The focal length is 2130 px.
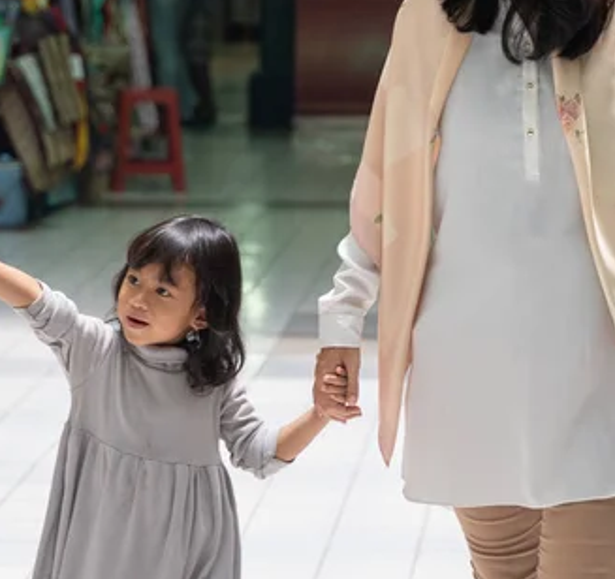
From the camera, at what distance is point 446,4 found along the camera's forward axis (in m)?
3.09

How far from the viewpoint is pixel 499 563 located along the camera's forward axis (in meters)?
3.23

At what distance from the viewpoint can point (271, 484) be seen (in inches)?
229

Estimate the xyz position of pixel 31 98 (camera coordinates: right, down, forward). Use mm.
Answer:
(-1331, -919, 10220)

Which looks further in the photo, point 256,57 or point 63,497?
point 256,57

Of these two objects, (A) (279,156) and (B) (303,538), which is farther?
(A) (279,156)

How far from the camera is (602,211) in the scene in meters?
3.00

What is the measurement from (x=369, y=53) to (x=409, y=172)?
10.9 m

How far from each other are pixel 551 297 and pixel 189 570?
73cm

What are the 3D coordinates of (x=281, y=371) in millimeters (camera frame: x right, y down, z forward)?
(-89, 277, 7232)

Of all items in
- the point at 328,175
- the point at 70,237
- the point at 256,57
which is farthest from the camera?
the point at 256,57

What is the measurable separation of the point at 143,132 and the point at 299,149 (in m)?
1.24

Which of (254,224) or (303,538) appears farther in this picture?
(254,224)

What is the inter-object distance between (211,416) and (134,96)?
8.21 m

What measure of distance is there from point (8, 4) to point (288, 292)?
260cm

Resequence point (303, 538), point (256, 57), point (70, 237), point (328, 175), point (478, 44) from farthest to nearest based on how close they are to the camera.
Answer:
point (256, 57) → point (328, 175) → point (70, 237) → point (303, 538) → point (478, 44)

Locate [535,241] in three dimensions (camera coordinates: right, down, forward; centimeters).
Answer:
(32, -7, 302)

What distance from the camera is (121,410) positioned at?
3306 mm

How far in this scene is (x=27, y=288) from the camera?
322 centimetres

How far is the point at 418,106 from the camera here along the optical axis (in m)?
3.10

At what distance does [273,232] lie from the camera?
33.2 ft

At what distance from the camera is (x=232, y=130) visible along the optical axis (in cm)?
1430

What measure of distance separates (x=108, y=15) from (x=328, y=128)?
2.07m
